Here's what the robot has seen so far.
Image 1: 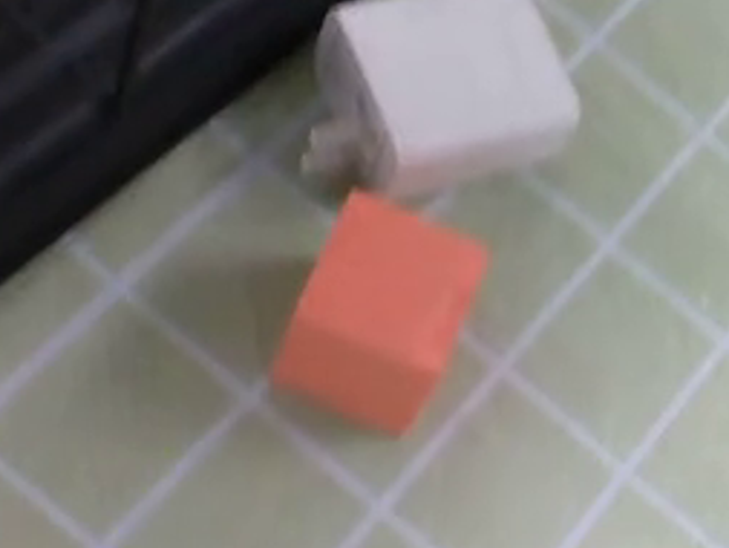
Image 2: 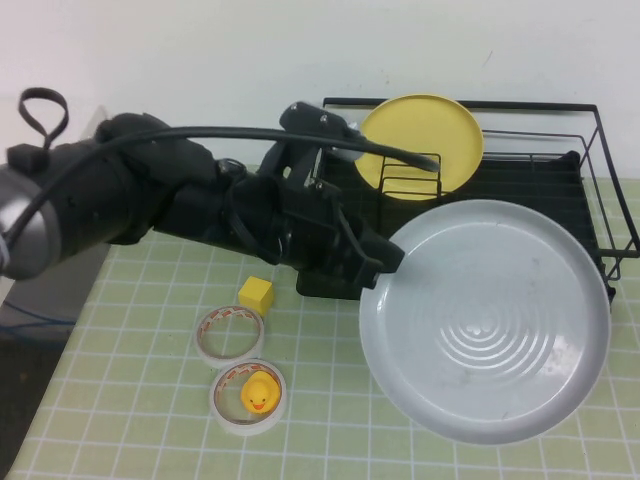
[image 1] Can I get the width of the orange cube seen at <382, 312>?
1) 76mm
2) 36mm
2
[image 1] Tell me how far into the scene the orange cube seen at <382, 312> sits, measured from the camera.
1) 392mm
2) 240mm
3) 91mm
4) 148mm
1
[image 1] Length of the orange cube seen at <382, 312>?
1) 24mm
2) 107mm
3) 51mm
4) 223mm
3
